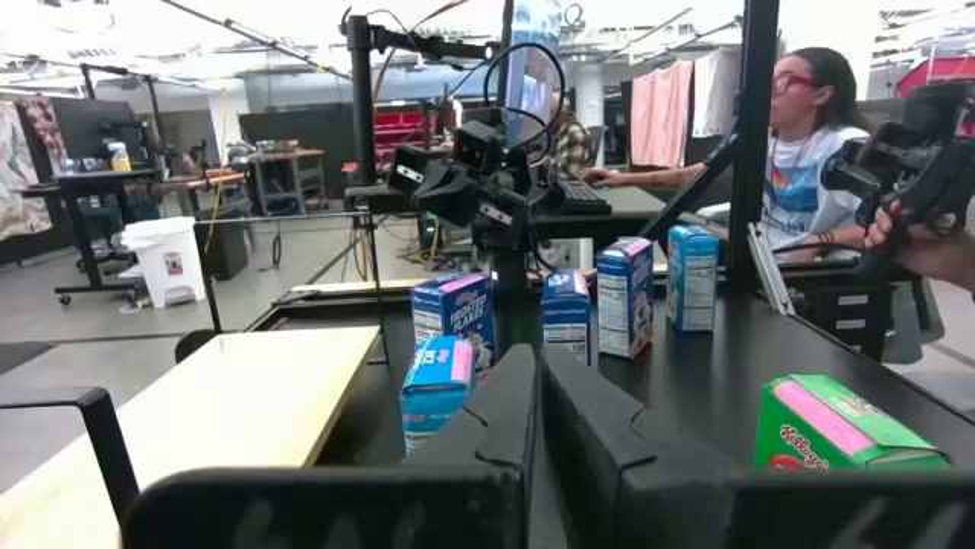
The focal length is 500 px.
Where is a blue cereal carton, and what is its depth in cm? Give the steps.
Location: (692, 258)
Endpoints: (690, 332), (694, 226)
Apparent size = √((694 − 690)² + (332 − 226)²) = 106 px
Real size ≈ 13.0 cm
Depth = focal length × real size / apparent size = 500 × 13.0 / 106 = 61.3 cm
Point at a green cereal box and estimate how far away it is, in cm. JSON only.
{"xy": [824, 432], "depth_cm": 21.2}
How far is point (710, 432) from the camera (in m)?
0.421
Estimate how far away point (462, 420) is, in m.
0.070
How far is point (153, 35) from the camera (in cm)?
430.8
